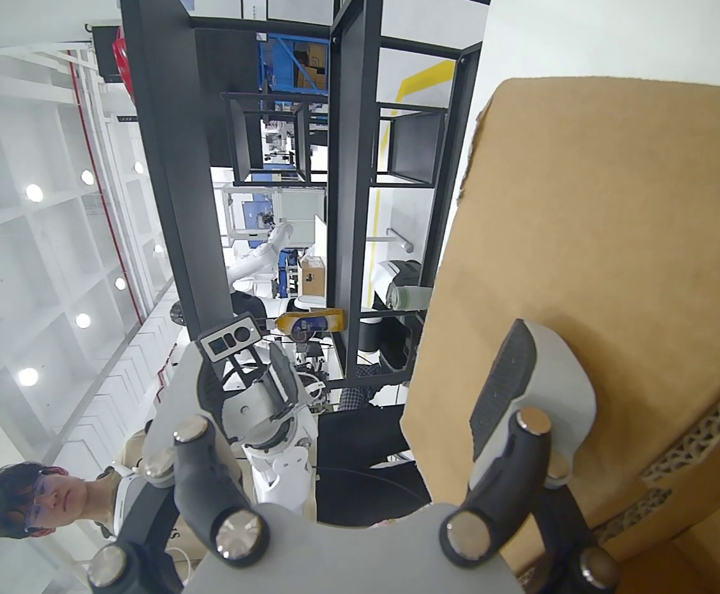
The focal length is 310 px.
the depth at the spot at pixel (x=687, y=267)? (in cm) 6.9
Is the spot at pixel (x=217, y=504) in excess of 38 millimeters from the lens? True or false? True
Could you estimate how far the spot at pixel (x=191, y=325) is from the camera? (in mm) 601
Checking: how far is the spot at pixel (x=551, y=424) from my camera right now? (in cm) 7.1
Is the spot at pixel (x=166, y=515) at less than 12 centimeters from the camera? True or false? True
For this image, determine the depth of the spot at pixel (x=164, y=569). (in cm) 6.2
